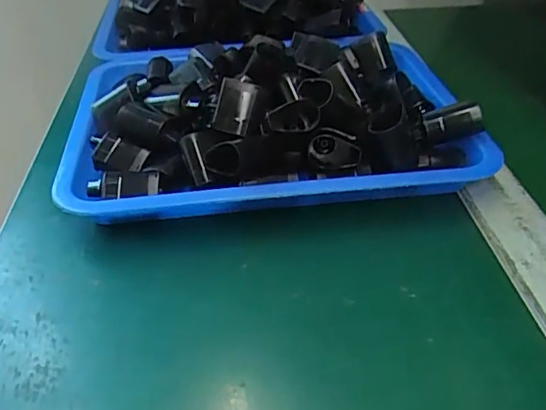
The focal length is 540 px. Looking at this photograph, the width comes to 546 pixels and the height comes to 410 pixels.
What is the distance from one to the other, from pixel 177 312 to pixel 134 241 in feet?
0.251

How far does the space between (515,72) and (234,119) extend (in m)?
0.898

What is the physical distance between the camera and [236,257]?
367 millimetres

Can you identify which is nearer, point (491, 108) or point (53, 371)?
point (53, 371)

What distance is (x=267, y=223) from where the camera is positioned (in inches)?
15.58

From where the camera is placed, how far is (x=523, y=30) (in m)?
1.032

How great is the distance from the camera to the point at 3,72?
3.056ft

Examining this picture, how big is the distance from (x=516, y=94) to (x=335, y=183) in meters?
0.935

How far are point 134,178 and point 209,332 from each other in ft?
0.490

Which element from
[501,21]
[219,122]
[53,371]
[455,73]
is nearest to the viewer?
[53,371]

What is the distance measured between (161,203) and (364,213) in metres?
0.148

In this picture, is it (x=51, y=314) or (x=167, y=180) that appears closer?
(x=51, y=314)

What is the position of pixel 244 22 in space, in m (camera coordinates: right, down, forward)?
(-0.034, -0.218, 0.639)

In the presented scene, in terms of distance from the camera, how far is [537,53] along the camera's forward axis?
1079 millimetres

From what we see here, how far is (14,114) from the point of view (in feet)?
3.166

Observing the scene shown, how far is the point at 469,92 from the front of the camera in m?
1.167

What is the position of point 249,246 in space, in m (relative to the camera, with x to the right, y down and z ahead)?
(-0.016, 0.029, 0.374)

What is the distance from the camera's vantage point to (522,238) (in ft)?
1.235

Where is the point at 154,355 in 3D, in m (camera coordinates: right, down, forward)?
(-0.069, 0.088, 0.310)

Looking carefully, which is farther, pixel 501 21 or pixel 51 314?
pixel 501 21

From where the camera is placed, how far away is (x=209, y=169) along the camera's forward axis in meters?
0.397

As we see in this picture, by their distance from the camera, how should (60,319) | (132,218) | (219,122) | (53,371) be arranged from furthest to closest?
(219,122)
(132,218)
(60,319)
(53,371)

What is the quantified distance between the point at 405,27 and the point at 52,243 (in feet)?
2.540
